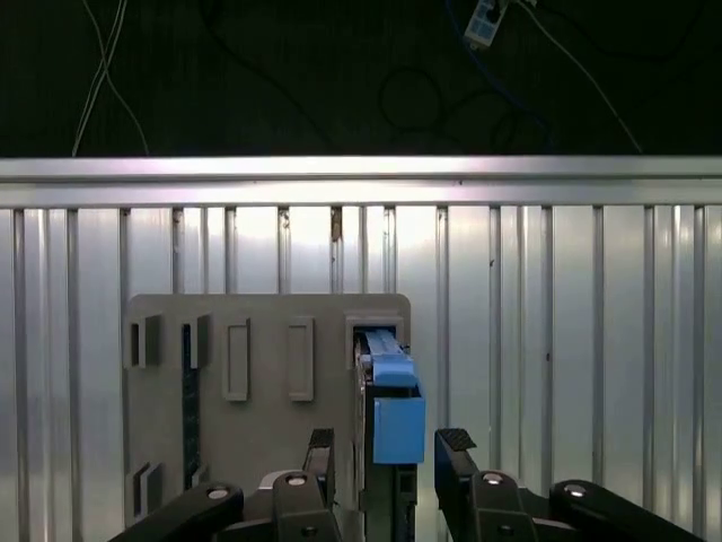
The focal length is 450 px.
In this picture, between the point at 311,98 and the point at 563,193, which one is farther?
the point at 311,98

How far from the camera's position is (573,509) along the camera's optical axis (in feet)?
0.342

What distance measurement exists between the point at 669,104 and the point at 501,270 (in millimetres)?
1185

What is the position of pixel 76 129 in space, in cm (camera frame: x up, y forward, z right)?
(38.3, 115.8, -73.8)

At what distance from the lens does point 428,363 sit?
34.0 centimetres

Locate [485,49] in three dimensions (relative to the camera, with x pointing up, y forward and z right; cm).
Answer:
(59.2, 116.1, 33.3)

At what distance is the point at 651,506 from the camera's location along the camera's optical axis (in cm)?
34.1

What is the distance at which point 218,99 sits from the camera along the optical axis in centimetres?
115.7

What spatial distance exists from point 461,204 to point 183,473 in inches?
10.94

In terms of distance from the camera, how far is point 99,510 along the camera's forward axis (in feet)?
1.111

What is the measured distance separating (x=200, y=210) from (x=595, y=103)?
1.185m

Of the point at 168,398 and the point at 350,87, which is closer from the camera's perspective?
the point at 168,398

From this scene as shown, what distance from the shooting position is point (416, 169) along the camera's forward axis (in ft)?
1.110

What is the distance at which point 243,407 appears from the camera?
330 millimetres

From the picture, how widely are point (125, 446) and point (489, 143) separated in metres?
1.084

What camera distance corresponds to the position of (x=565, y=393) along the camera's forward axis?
0.341m

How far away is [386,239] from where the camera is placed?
0.345 meters

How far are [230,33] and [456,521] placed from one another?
1299 millimetres

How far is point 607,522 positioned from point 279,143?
1163mm

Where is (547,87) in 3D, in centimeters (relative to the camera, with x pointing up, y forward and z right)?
(49.4, 116.4, 49.7)

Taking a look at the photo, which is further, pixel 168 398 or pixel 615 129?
pixel 615 129
